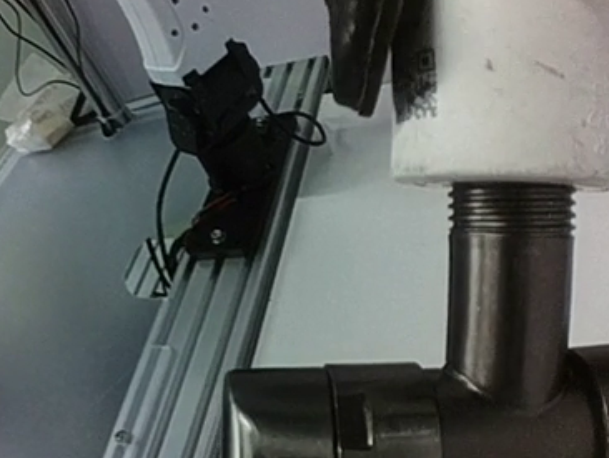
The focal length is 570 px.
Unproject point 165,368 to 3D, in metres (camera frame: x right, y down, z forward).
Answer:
(-0.111, 0.112, 0.443)

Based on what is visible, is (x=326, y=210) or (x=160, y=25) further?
(x=326, y=210)

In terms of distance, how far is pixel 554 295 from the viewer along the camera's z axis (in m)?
0.079

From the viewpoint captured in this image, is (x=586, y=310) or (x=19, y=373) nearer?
(x=586, y=310)

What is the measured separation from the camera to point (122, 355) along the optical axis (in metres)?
0.475

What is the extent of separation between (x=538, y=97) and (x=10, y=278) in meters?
0.671

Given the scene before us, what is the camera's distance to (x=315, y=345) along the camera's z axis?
1.399 ft

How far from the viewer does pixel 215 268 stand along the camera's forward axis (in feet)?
1.670

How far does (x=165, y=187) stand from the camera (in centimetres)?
63.0

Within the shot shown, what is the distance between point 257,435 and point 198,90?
410 millimetres

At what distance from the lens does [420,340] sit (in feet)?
1.314

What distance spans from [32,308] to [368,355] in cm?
37.7

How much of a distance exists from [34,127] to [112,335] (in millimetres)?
433

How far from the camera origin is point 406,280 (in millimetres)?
442

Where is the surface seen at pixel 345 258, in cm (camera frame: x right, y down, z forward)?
(3.4, 2.5, 47.9)

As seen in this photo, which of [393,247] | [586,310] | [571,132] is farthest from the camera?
[393,247]

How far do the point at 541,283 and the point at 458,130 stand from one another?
0.082 ft

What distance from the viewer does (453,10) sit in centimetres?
7.9

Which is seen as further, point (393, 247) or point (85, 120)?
point (85, 120)

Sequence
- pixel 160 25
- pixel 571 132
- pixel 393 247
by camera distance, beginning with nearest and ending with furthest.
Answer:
pixel 571 132, pixel 160 25, pixel 393 247

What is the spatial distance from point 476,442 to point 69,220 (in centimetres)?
66.3

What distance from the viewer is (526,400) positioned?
0.077 meters

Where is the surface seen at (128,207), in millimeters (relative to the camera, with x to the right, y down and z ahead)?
(-200, -26, 633)
